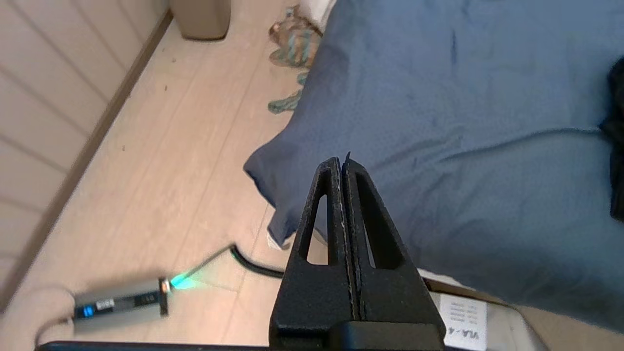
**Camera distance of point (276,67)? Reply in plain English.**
Around 114.4cm.

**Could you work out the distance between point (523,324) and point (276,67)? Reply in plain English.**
105.0cm or so.

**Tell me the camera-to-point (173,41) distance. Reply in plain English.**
I'd say 114.2cm.

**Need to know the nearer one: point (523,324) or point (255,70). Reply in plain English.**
The closer one is point (523,324).

